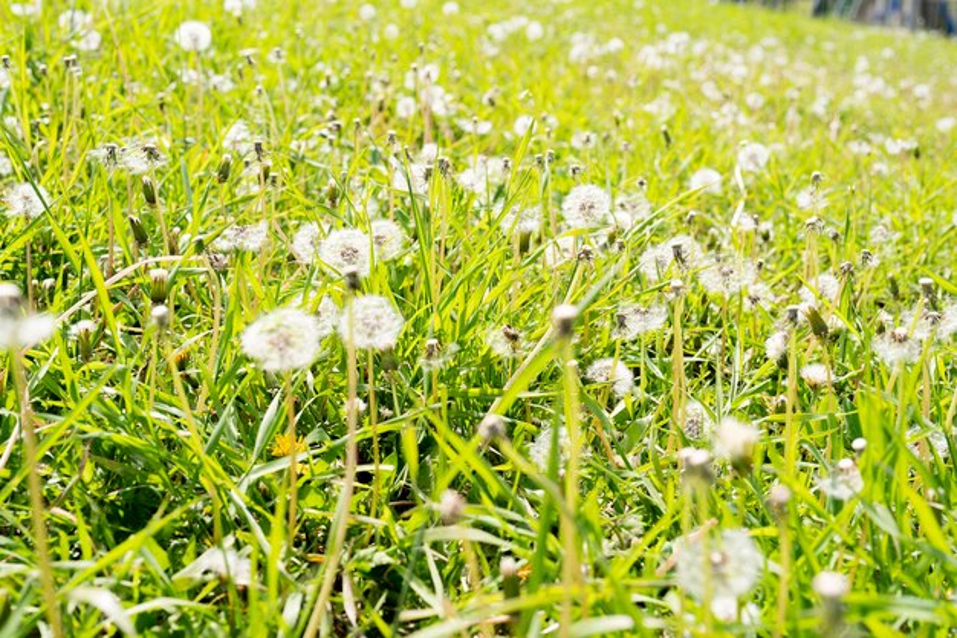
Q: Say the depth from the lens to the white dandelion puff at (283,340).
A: 79.8 cm
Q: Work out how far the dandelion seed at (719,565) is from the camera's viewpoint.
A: 68.3 cm
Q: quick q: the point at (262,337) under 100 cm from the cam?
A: yes
